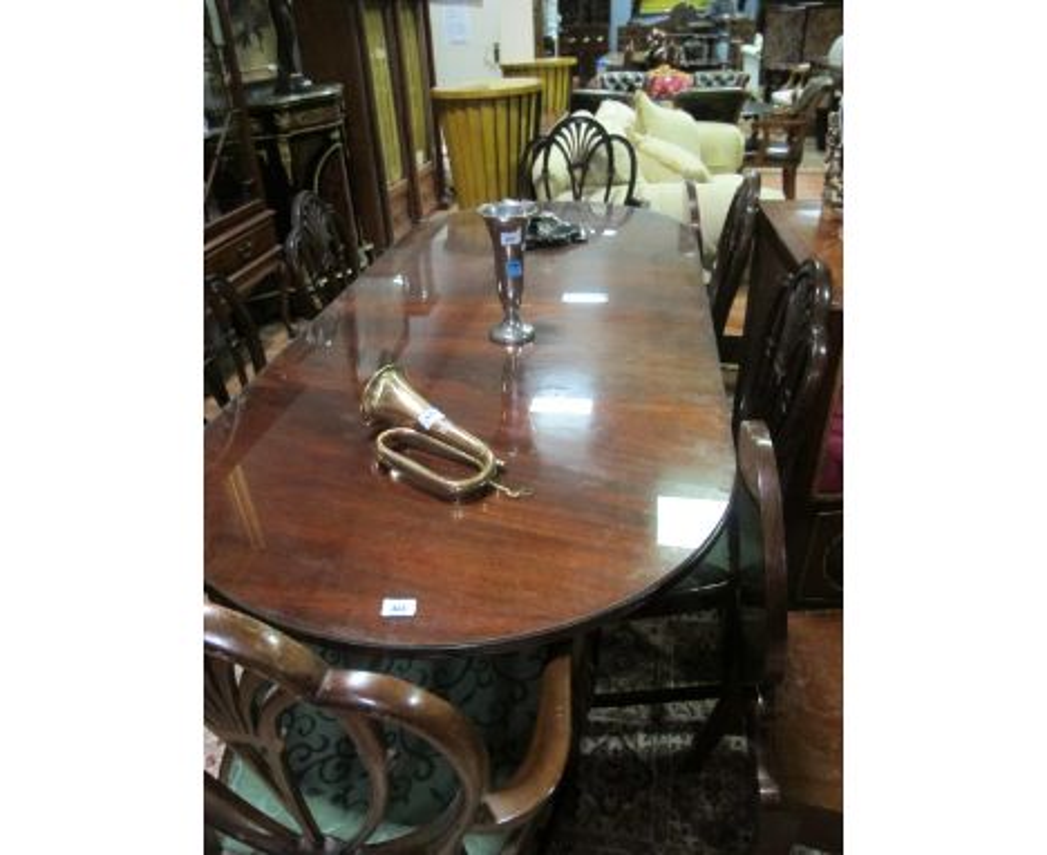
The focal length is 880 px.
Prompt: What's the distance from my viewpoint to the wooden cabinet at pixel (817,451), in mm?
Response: 1663 mm

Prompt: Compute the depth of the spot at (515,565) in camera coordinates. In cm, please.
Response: 110.0 cm

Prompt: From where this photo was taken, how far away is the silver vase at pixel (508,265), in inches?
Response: 61.0 in

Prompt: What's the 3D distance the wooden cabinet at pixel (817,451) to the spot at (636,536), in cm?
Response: 67.6 cm

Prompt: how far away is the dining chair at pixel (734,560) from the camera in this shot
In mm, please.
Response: 1384 mm

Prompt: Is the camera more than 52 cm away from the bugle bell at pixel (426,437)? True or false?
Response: true

